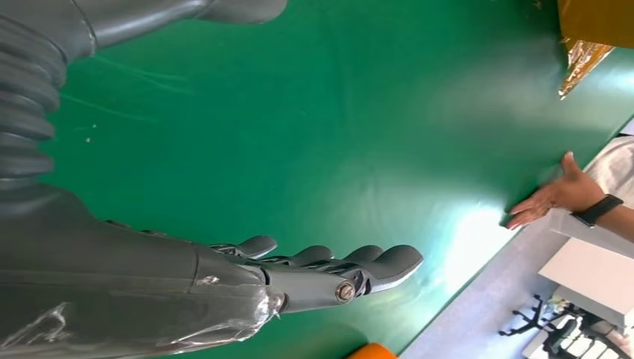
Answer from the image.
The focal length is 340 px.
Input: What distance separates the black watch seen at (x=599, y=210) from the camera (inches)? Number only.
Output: 16.6
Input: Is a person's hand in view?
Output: Yes, at the right.
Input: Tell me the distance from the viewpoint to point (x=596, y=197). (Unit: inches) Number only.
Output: 16.8
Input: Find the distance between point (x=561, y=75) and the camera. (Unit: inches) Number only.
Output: 15.0
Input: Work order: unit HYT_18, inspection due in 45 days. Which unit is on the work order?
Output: The work order is for unit HYT_18.
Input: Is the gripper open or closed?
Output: The gripper is open.
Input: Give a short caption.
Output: Robot hand over a green tabletop
